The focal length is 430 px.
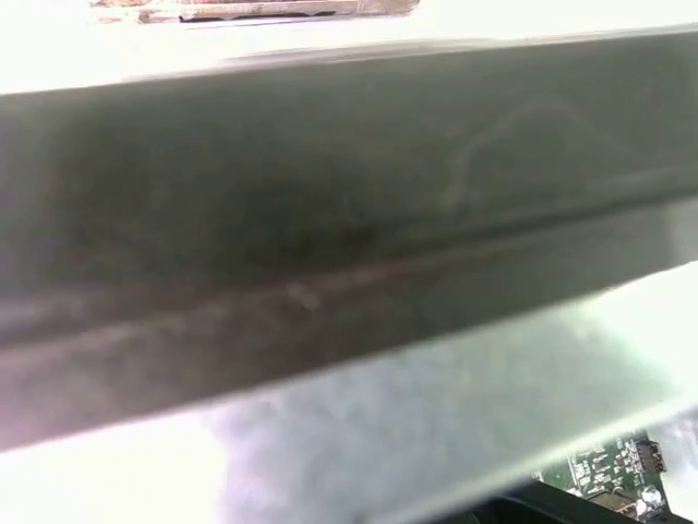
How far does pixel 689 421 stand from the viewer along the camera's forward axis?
0.203 m

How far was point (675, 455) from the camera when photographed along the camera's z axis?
0.650ft

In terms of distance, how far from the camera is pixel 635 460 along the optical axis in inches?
7.53

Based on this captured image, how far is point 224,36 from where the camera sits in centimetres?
19.6

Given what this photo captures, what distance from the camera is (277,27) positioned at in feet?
0.671

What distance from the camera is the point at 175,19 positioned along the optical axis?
19.2 centimetres

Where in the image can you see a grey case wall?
(349, 218)

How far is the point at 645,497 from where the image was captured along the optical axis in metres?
0.189
